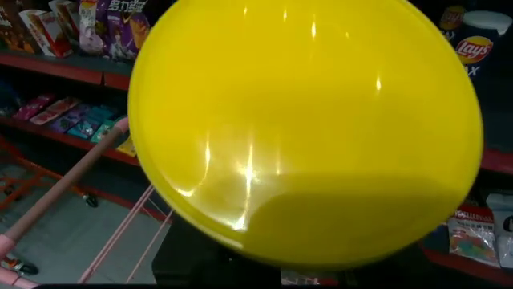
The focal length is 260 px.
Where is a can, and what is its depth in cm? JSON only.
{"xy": [485, 25], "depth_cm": 44.3}
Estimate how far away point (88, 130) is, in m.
1.272
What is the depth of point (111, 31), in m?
0.852
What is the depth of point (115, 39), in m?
0.854
